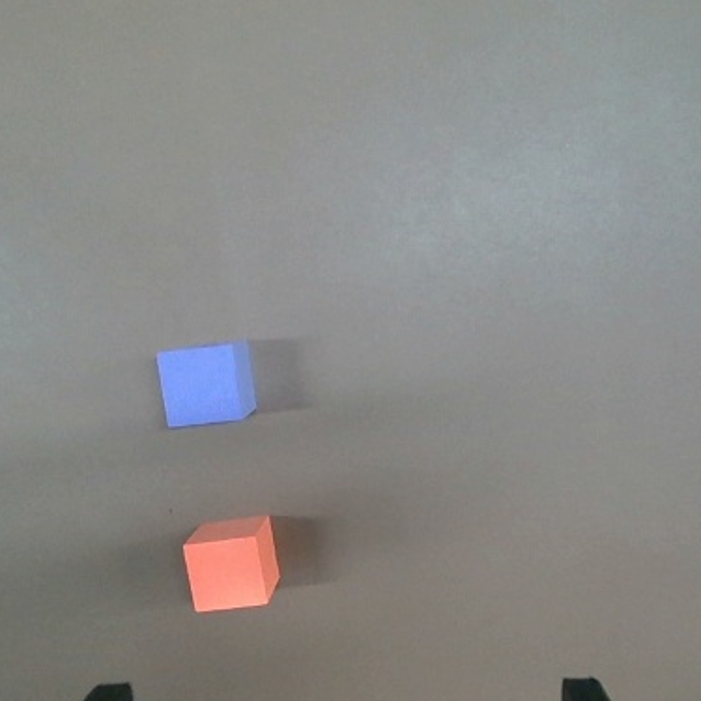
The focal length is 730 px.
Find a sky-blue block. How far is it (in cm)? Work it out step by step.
Position in the image: (208, 387)
Opposite edges: (160, 390), (251, 380)
Size in the image = √((251 - 160)² + (390 - 380)²) = 92 px
True size ≈ 7.1 cm
Distance = focal length · true size / size in the image = 730 · 7.1 / 92 = 56.3 cm
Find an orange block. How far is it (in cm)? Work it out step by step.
Position in the image: (232, 567)
Opposite edges: (188, 570), (275, 558)
Size in the image = √((275 - 188)² + (570 - 558)²) = 88 px
True size ≈ 7.2 cm
Distance = focal length · true size / size in the image = 730 · 7.2 / 88 = 59.7 cm
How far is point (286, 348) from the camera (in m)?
0.620
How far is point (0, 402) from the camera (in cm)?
63.4
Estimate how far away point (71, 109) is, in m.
0.584
